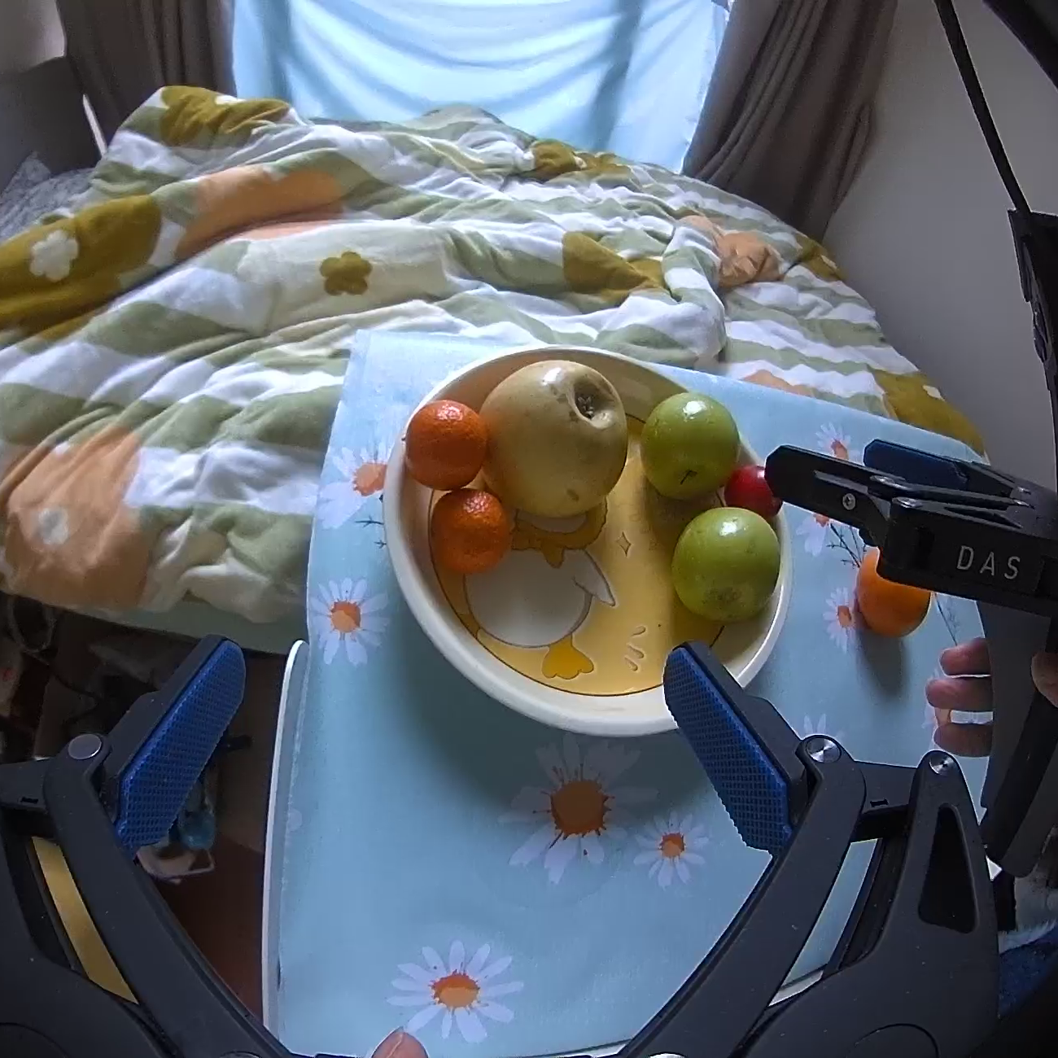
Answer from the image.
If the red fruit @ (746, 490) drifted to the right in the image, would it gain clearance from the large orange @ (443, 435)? Yes
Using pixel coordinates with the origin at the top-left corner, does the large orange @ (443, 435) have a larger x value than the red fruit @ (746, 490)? No
